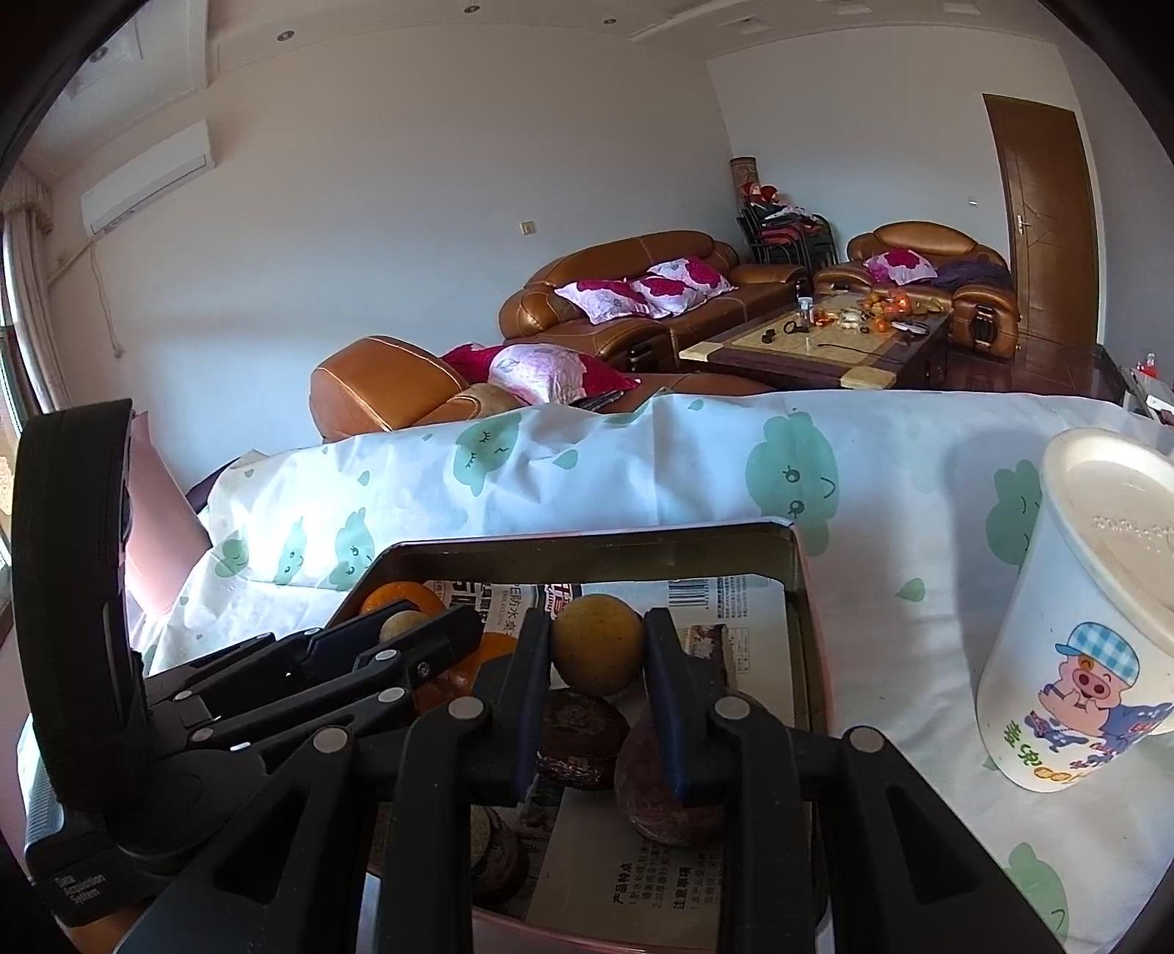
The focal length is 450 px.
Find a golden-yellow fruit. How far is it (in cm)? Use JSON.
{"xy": [596, 637], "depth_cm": 10.7}
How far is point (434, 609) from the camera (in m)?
0.194
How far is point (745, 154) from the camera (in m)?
3.180
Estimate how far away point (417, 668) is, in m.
0.122
